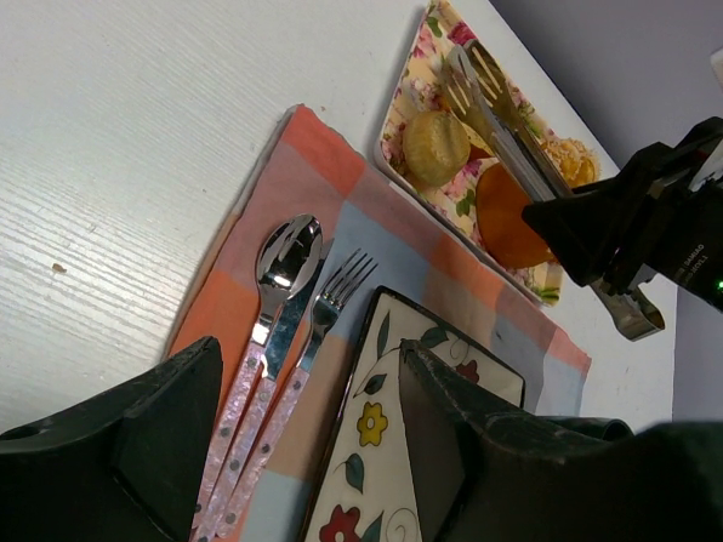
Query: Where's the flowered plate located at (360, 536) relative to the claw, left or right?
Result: Right
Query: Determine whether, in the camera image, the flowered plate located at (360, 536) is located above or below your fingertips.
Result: Below
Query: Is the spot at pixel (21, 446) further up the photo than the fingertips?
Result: No
